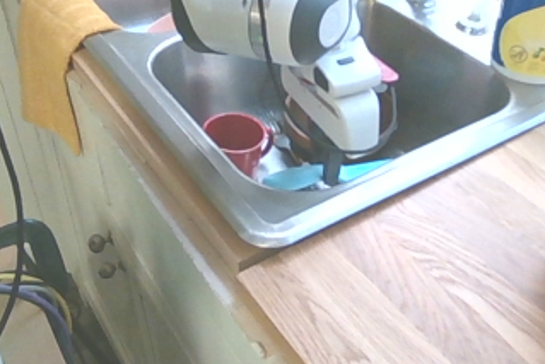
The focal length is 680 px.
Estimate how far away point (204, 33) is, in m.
0.70
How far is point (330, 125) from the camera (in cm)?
80.5
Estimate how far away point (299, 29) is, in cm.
65.3
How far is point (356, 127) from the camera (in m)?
0.76
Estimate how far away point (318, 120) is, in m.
0.84
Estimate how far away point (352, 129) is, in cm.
75.6
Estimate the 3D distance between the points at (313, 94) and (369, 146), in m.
0.10
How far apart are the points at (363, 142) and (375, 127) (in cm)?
2.2
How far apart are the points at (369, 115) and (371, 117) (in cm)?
0.3
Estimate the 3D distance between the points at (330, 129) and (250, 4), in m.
0.21
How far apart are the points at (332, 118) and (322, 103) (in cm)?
2.8
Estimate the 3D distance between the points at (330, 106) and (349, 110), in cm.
5.1
